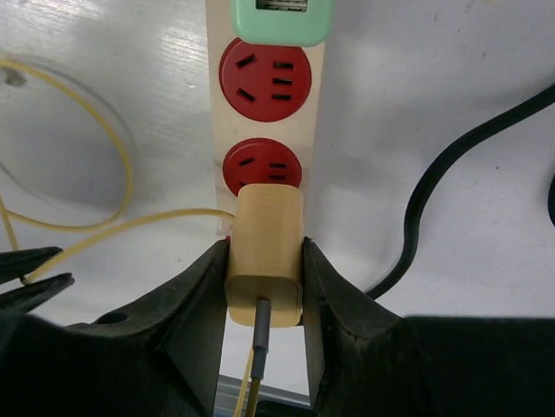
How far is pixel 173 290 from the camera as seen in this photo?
9.2cm

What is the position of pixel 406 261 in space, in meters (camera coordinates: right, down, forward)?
(0.072, 0.030, 0.210)

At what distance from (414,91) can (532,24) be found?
0.052 m

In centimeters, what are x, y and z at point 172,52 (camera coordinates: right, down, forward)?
(-4.9, -7.3, 17.3)

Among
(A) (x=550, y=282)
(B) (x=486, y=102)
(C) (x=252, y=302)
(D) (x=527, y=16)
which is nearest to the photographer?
(C) (x=252, y=302)

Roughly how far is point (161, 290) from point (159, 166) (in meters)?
0.135

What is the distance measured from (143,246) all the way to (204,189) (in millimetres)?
69

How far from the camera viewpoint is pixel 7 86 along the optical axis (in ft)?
0.629

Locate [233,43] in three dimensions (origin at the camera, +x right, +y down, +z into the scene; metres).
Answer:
(-0.017, -0.063, 0.140)

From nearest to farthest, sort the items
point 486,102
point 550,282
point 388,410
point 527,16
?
point 388,410 < point 527,16 < point 486,102 < point 550,282

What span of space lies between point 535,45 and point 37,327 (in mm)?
198

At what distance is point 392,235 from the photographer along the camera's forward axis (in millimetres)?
229

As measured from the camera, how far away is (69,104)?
195mm

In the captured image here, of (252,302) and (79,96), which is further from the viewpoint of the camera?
(79,96)

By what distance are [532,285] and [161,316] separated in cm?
25.6

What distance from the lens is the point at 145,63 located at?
0.178m

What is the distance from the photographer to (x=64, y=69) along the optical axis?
0.183 m

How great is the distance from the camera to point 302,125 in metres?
0.159

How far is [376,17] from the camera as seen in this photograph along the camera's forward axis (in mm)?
156

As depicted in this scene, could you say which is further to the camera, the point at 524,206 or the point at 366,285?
the point at 366,285

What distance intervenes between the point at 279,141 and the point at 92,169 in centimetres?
12.3

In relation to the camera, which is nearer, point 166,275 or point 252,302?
point 252,302

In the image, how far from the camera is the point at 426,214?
217 millimetres
